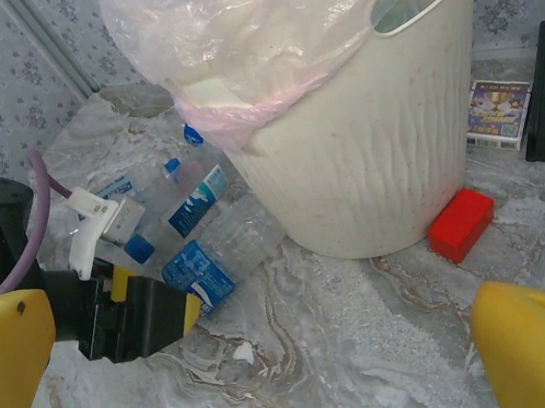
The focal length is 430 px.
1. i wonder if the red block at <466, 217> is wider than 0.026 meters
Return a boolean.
true
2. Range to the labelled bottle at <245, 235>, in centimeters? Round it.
49 centimeters
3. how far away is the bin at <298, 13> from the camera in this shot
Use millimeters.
212 millimeters
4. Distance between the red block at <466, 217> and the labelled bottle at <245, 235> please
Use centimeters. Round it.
23 centimeters
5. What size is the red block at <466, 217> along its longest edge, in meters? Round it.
0.07 meters
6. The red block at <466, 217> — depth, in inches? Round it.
15 inches
